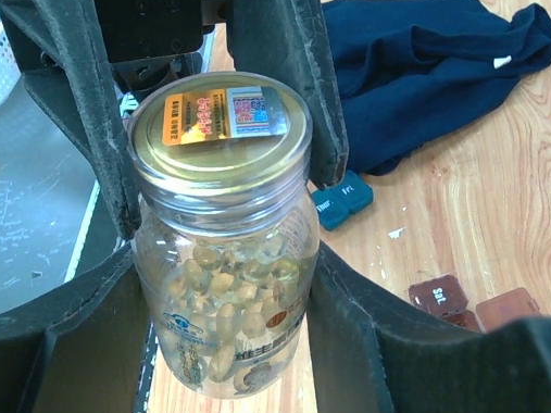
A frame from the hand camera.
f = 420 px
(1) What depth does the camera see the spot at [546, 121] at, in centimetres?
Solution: It's roughly 42.9 cm from the lens.
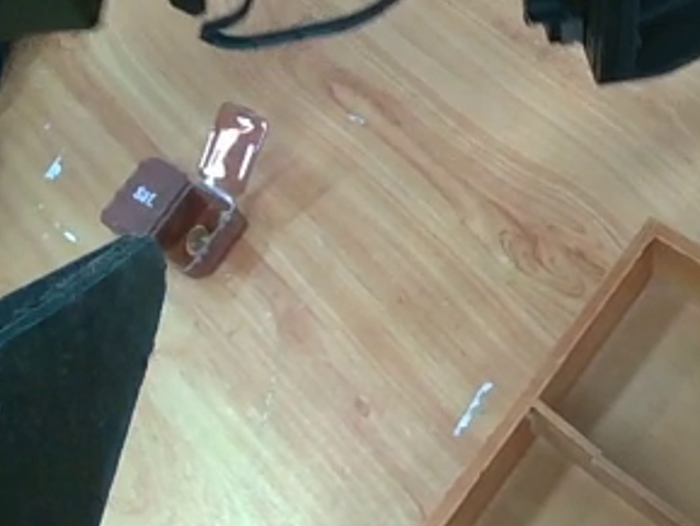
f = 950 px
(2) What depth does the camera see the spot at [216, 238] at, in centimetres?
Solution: It's roughly 44.5 cm from the lens.
